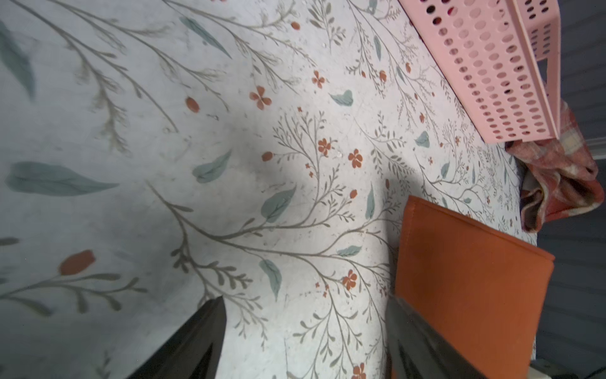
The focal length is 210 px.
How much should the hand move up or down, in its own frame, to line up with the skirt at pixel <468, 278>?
0.034 meters down
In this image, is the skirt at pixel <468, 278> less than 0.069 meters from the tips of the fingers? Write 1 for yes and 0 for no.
0
